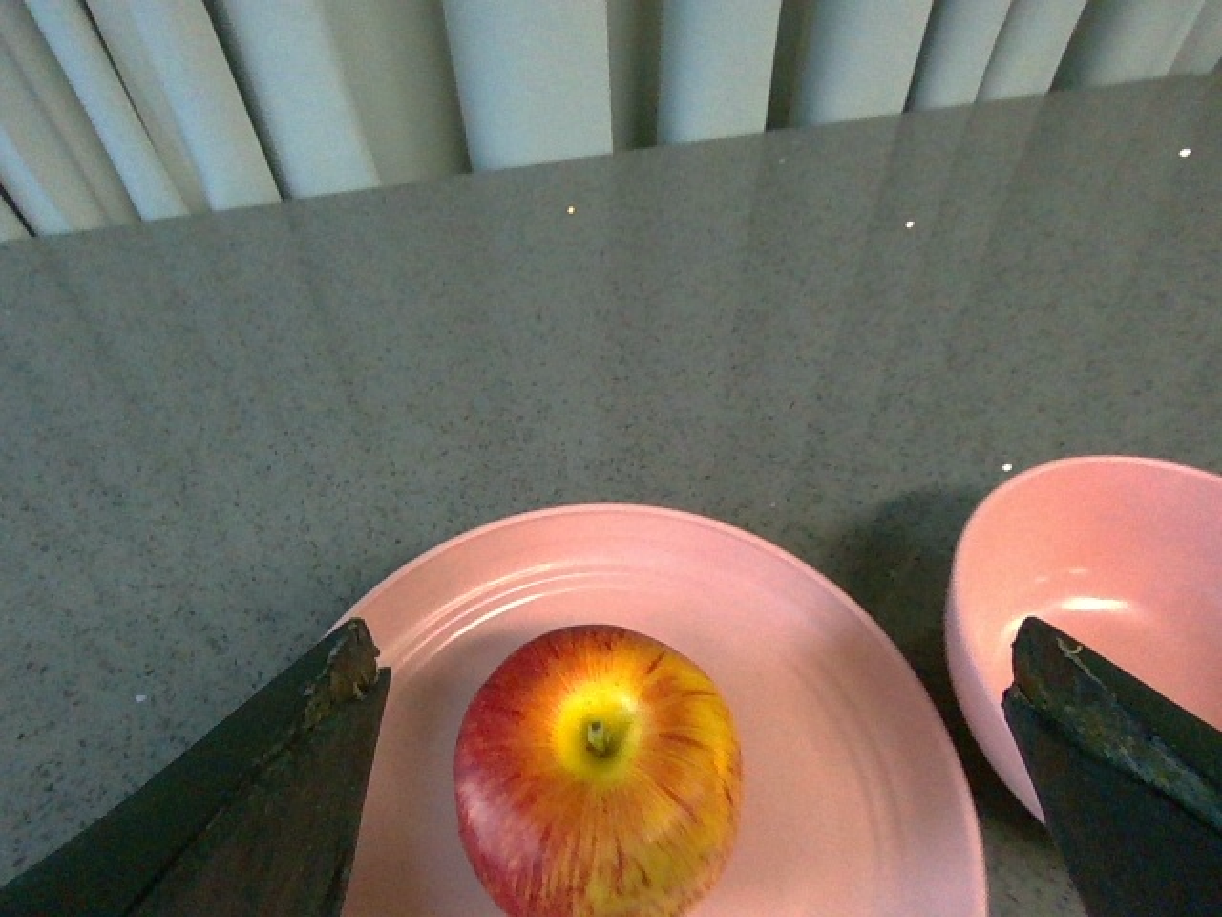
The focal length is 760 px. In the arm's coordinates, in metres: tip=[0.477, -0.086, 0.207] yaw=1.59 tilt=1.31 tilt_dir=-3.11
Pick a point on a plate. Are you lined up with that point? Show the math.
Plate: at (860, 816)
Spot straight below the gripper: (649, 841)
Gap right in the picture: about 0.064 m
Gap up in the picture: about 0.026 m
Picture right, in the arm's axes = (cos(yaw), sin(yaw)) = (cos(1.59), sin(1.59)) = (-0.019, 1.000)
Picture up, in the arm's axes = (-sin(yaw), cos(yaw)) = (-1.000, -0.019)
Move = gap right * picture right + gap up * picture up = 0.064 * (-0.019, 1.000) + 0.026 * (-1.000, -0.019) = (-0.027, 0.064) m
Goal = tip + move = (0.477, -0.086) + (-0.027, 0.064) = (0.450, -0.022) m
Length of the move = sqrt((-0.027)^2 + 0.064^2) = 0.069 m
Lined up (within 0.02 m)? 0.069 >= 0.02, so no
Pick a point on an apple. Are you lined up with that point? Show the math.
Apple: at (596, 753)
Spot straight below the gripper: (649, 841)
Gap right in the picture: about -0.011 m
Gap up in the picture: about 0.018 m
Picture right, in the arm's axes = (cos(yaw), sin(yaw)) = (cos(1.59), sin(1.59)) = (-0.019, 1.000)
Picture up, in the arm's axes = (-sin(yaw), cos(yaw)) = (-1.000, -0.019)
Move = gap right * picture right + gap up * picture up = -0.011 * (-0.019, 1.000) + 0.018 * (-1.000, -0.019) = (-0.018, -0.011) m
Goal = tip + move = (0.477, -0.086) + (-0.018, -0.011) = (0.459, -0.097) m
Length of the move = sqrt((-0.018)^2 + (-0.011)^2) = 0.021 m
Lined up (within 0.02 m)? 0.021 >= 0.02, so no
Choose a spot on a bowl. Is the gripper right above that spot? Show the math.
Bowl: at (1100, 545)
Spot straight below the gripper: (649, 841)
Gap right in the picture: about 0.159 m
Gap up in the picture: about 0.109 m
Picture right, in the arm's axes = (cos(yaw), sin(yaw)) = (cos(1.59), sin(1.59)) = (-0.019, 1.000)
Picture up, in the arm's axes = (-sin(yaw), cos(yaw)) = (-1.000, -0.019)
Move = gap right * picture right + gap up * picture up = 0.159 * (-0.019, 1.000) + 0.109 * (-1.000, -0.019) = (-0.112, 0.157) m
Goal = tip + move = (0.477, -0.086) + (-0.112, 0.157) = (0.365, 0.071) m
Length of the move = sqrt((-0.112)^2 + 0.157^2) = 0.193 m
Lined up (within 0.02 m)? 0.193 >= 0.02, so no
